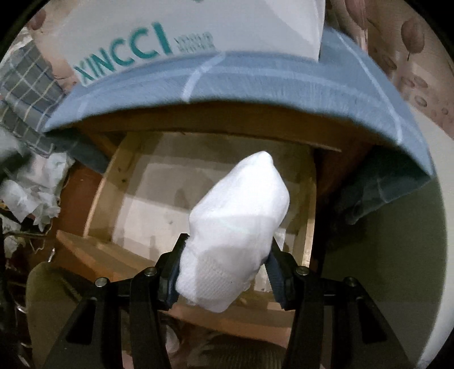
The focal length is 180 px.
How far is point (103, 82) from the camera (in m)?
0.13
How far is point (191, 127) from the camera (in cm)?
18.0
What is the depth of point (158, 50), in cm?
11.2
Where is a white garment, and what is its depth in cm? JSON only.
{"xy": [234, 223], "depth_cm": 8.9}
